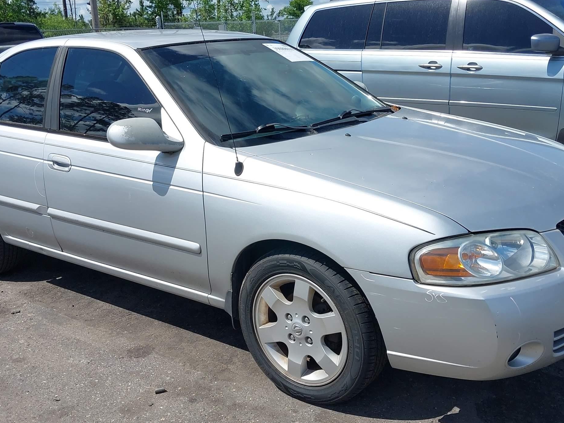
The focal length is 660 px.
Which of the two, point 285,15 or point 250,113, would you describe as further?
point 285,15

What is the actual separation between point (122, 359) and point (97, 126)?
1328 mm

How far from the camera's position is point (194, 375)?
3.43 m

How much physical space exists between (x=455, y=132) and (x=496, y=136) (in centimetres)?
23

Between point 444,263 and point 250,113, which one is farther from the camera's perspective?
point 250,113

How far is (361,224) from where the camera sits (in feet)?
8.87

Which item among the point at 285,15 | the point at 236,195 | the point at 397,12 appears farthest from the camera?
the point at 285,15

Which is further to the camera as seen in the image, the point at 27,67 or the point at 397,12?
the point at 397,12

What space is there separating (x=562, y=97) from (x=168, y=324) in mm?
4575

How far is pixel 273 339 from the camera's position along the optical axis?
124 inches

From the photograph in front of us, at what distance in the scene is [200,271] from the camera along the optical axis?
3370 mm

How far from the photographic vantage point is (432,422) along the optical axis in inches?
116

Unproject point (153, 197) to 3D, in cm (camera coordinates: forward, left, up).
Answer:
(344, 66, 7)

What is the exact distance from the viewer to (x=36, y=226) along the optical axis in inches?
166

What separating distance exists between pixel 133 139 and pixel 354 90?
65.4 inches

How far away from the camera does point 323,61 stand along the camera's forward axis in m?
7.93

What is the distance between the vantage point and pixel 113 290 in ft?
15.2

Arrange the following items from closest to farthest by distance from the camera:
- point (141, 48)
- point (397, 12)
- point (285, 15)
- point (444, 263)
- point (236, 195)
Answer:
point (444, 263), point (236, 195), point (141, 48), point (397, 12), point (285, 15)

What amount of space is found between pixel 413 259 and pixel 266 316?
0.88 meters

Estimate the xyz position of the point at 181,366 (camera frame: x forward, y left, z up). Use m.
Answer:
(3.53, 0.54, -0.83)

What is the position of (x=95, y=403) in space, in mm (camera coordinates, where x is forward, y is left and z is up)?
(3212, 906, -937)

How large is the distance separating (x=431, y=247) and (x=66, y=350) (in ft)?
7.46

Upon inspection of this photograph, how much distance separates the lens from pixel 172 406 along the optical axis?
124 inches
